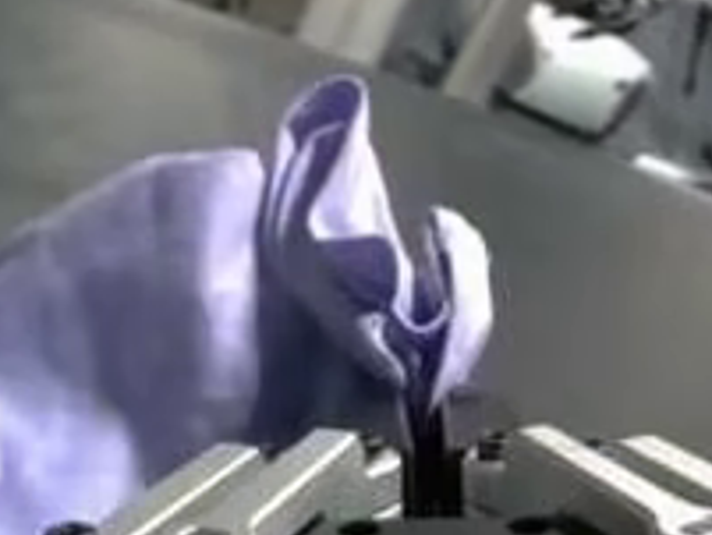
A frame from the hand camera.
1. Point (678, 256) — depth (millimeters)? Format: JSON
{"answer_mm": 606}
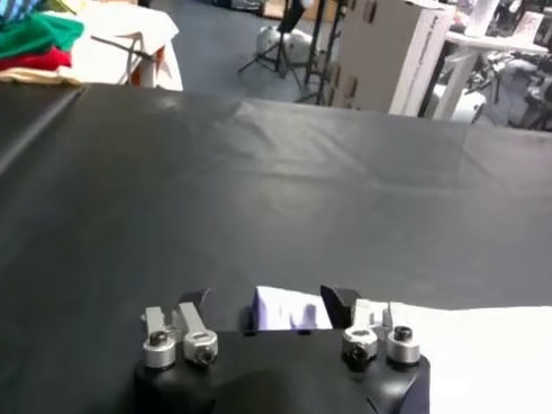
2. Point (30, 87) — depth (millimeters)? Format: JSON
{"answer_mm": 467}
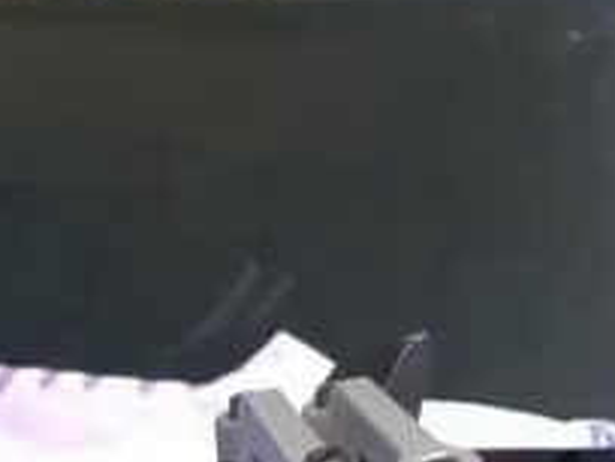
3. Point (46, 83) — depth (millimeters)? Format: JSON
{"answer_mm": 584}
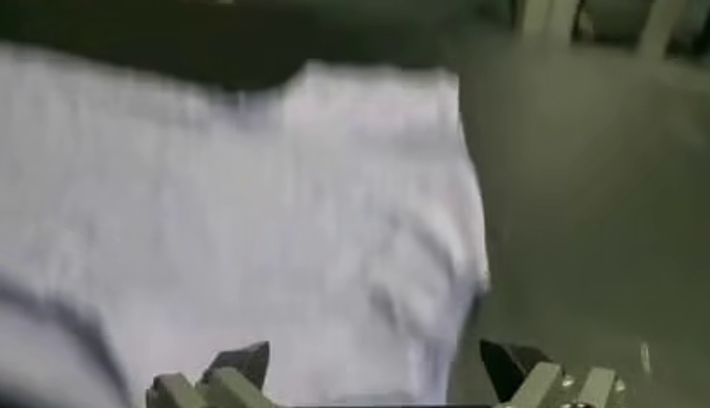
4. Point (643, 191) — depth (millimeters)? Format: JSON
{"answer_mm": 327}
